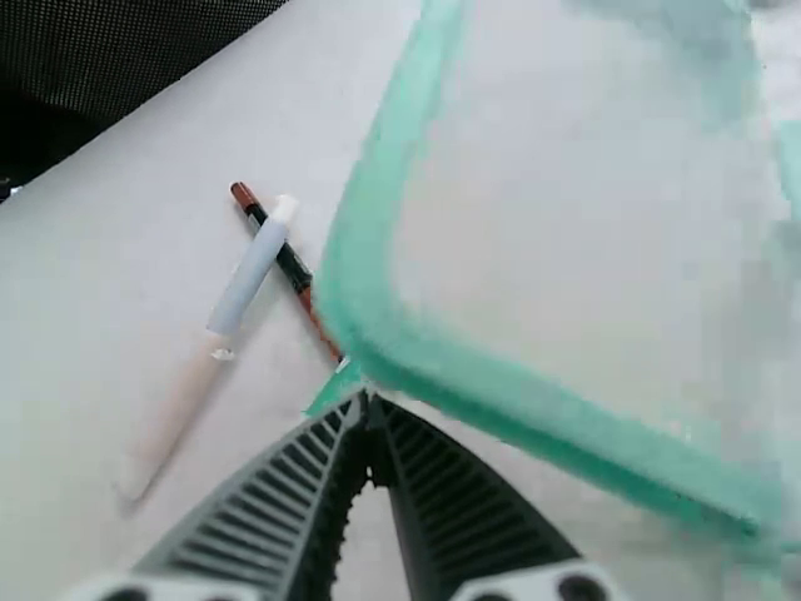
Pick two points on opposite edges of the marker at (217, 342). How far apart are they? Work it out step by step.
Actual span ~ 12.6 cm
Endpoints: (125, 496), (291, 219)
Span in the image = sqrt((291 - 125)**2 + (496 - 219)**2) = 323 px
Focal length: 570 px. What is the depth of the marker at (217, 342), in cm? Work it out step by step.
Distance = focal length * actual span / span in the image = 570 * 12.6 / 323 = 22.2 cm
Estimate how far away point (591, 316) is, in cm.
19.8
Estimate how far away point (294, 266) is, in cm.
23.8
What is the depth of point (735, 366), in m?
0.181
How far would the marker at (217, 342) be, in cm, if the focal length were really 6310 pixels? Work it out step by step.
Distance = focal length * actual span / span in the image = 6310 * 12.6 / 323 = 246.1 cm
